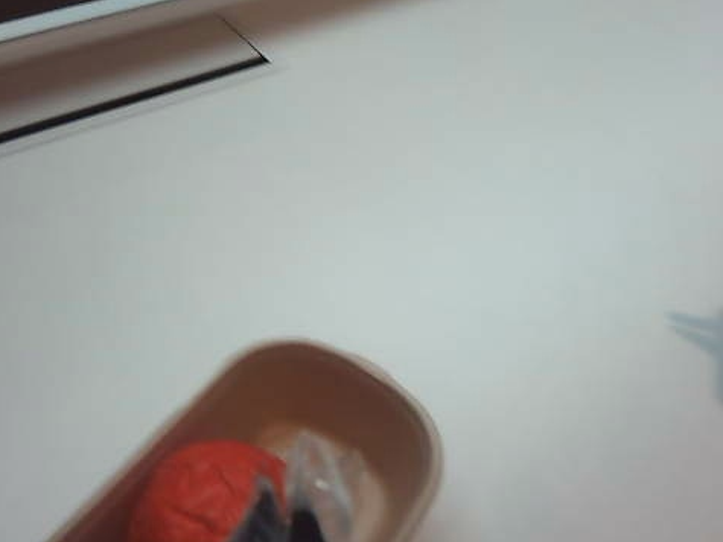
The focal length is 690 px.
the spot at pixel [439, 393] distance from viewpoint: 383 millimeters.
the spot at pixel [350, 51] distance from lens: 621 millimeters.
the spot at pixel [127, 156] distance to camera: 502 millimeters.
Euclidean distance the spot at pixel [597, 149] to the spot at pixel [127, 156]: 360 millimeters.
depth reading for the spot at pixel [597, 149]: 544 millimeters.
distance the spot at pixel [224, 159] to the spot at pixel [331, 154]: 80 millimeters.
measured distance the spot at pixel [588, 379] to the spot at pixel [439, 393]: 86 millimeters.
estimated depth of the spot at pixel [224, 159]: 506 millimeters.
